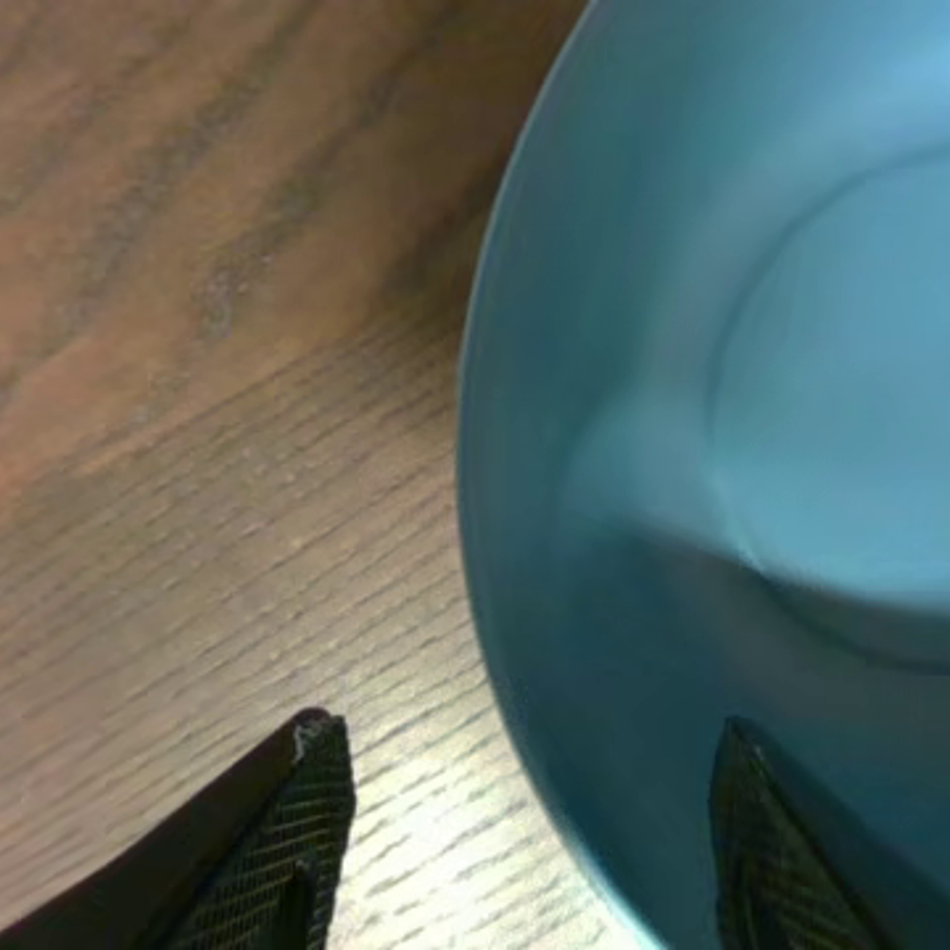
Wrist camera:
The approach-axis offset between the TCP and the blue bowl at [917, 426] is 6.7 cm.
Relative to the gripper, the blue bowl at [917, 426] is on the right.
